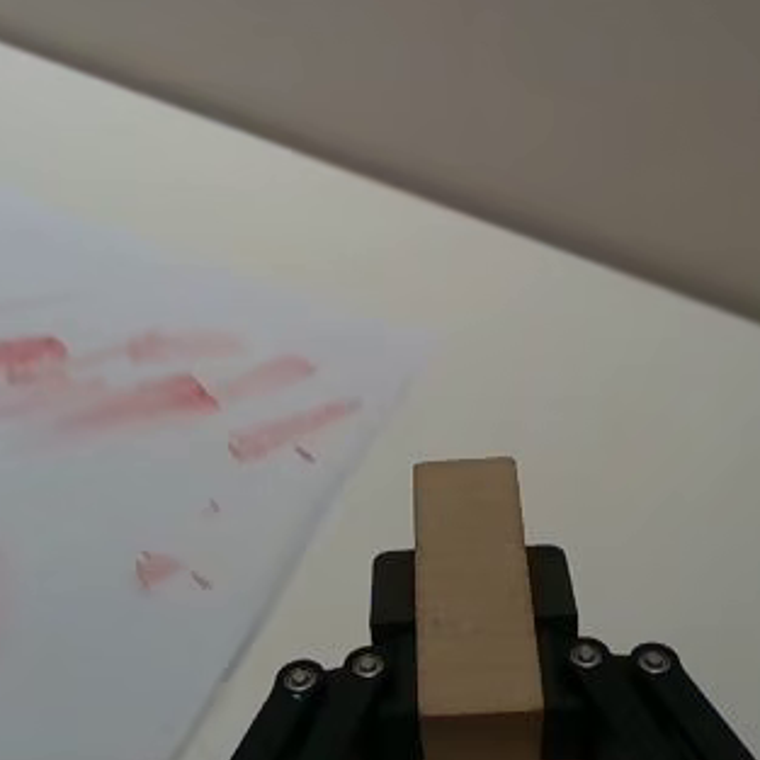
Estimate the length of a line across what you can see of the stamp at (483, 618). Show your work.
Physical size: about 1.8 cm
Edge pixels: (415, 625), (536, 614)
Size in pixels = sqrt((536 - 415)^2 + (625 - 614)^2) = 121 px
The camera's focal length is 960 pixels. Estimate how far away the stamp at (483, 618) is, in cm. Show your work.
Distance from the camera = focal length * physical size / size in pixels = 960 * 1.8 / 121 = 14.3 cm
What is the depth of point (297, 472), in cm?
27.9
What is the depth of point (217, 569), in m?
0.254
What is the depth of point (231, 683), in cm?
23.4
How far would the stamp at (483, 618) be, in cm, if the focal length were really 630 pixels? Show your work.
Distance from the camera = focal length * physical size / size in pixels = 630 * 1.8 / 121 = 9.4 cm
